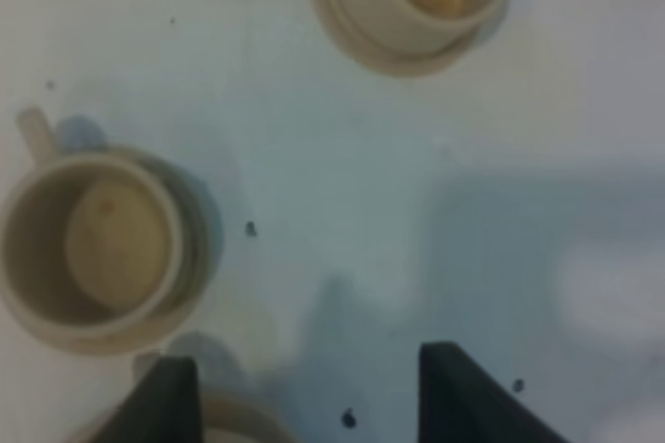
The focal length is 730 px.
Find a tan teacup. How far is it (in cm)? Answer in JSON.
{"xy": [91, 232], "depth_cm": 25.4}
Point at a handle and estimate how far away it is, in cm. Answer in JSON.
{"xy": [35, 129], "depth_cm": 26.0}
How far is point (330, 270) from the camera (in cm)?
27.8
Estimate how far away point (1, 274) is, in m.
0.214
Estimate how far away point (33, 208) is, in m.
0.231
